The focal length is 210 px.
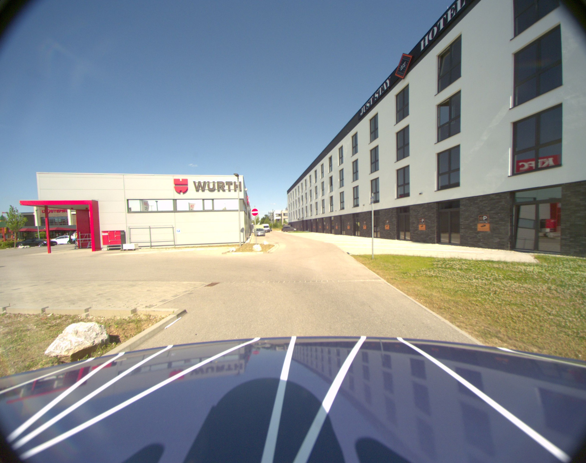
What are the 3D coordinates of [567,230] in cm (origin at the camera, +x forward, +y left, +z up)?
(808, -1072, 11)

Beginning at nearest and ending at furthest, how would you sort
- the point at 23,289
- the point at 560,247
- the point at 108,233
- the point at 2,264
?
1. the point at 23,289
2. the point at 560,247
3. the point at 2,264
4. the point at 108,233

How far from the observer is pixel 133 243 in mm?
18431

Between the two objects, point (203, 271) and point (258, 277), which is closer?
point (258, 277)

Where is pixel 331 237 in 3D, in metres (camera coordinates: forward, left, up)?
(25.65, -4.62, -0.51)

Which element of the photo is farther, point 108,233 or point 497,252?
point 108,233

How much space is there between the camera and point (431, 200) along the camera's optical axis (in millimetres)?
14281

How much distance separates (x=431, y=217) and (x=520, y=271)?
8717 millimetres

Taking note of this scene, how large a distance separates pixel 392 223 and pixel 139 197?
74.4ft

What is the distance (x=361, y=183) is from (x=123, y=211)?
2371cm

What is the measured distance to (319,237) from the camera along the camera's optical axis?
93.4 ft

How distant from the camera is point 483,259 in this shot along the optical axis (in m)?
8.78

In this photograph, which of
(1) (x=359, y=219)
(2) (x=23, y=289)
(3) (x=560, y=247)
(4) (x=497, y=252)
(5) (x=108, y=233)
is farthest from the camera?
(1) (x=359, y=219)

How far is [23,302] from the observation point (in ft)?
19.2

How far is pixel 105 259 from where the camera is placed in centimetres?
1331

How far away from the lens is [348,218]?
27.4m

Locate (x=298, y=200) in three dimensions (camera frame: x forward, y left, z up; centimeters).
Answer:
(5826, -120, 938)

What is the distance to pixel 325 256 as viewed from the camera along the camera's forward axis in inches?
446

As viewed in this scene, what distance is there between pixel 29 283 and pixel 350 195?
2635 cm

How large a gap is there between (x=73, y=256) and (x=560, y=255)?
92.3ft

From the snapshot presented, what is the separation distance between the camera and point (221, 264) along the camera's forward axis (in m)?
10.3

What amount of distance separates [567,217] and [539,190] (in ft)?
4.70
